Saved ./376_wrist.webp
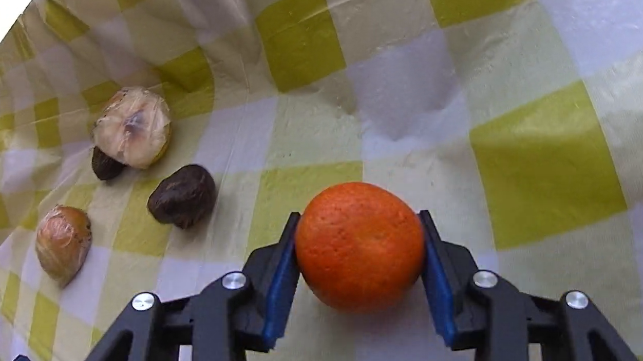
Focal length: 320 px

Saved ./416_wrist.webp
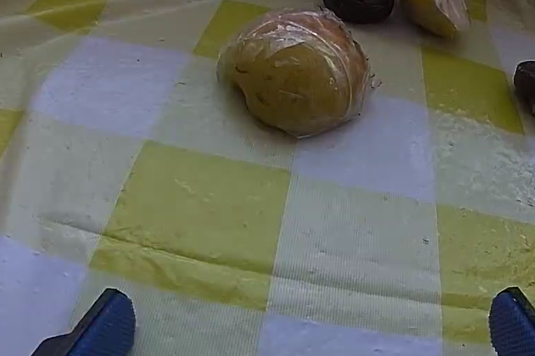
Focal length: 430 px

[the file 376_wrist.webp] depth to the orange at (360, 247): 0.091 m
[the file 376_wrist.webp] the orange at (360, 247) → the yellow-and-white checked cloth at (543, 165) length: 0.078 m
